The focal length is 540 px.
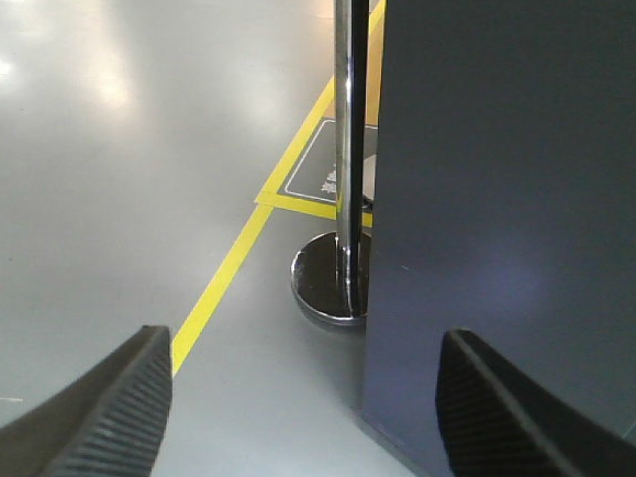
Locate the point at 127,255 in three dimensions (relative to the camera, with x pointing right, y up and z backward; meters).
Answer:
(-0.479, -0.043, -1.380)

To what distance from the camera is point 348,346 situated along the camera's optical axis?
118.9 centimetres

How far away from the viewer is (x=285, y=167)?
176.1 centimetres

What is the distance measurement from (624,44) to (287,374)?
0.932m

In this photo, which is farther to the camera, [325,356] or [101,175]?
[101,175]

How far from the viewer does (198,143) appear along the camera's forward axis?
1851 millimetres

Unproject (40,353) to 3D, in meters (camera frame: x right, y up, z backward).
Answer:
(-0.579, -0.240, -1.145)

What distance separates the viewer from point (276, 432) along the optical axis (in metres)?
1.124

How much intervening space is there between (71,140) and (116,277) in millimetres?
1122

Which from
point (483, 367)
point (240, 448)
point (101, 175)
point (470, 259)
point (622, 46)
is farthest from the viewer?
point (101, 175)

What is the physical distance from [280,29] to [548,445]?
8.478 feet

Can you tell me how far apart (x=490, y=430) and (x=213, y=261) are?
3.821 feet

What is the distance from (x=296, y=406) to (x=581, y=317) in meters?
0.733

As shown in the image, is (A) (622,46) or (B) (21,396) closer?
(A) (622,46)

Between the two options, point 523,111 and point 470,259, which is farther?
point 470,259

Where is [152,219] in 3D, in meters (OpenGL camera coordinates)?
(-0.452, 0.053, -1.489)

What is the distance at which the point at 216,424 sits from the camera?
104.5 centimetres

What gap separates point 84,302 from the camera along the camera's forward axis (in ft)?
3.841

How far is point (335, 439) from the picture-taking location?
3.672ft

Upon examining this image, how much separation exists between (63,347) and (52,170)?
2.904ft

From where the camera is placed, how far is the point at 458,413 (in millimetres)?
109

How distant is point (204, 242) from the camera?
1335mm

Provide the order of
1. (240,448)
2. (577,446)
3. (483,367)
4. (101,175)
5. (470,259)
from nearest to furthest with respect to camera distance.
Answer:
1. (577,446)
2. (483,367)
3. (470,259)
4. (240,448)
5. (101,175)
